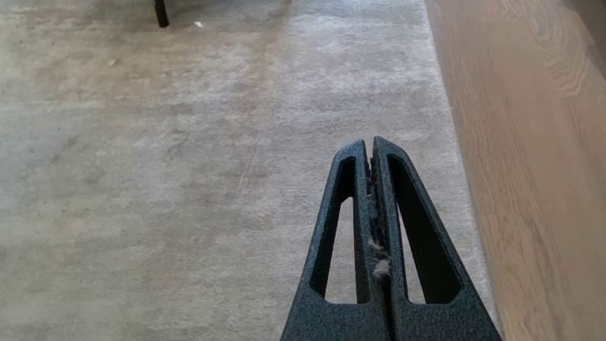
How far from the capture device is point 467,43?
4.164 ft

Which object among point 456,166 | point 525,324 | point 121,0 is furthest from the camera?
point 121,0

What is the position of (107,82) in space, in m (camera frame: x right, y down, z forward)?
(-0.489, -0.221, 1.252)

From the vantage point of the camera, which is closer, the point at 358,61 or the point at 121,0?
the point at 358,61

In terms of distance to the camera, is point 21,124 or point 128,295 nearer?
point 128,295

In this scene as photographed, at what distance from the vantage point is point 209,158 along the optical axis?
42.02 inches

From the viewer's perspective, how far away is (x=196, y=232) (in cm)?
95.4

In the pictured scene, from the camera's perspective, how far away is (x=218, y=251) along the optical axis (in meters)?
0.922

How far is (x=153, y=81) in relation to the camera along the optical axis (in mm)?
1241

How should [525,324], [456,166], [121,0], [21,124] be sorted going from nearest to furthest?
[525,324], [456,166], [21,124], [121,0]

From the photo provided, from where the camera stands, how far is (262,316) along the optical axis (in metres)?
0.837

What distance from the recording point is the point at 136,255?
0.931m

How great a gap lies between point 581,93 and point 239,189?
832mm

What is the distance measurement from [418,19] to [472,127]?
1.365ft

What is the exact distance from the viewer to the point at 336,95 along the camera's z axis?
3.829ft

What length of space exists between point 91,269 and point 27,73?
658 millimetres

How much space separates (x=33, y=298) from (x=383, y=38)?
996mm

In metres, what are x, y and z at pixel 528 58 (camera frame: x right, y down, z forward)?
(0.576, -0.286, 1.214)

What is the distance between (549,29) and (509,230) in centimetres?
68.5

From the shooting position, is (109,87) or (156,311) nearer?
(156,311)

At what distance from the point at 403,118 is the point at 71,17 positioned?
1.015 meters

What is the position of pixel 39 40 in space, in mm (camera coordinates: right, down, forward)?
(-725, -358, 1382)

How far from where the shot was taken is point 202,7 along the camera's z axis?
1.435 meters
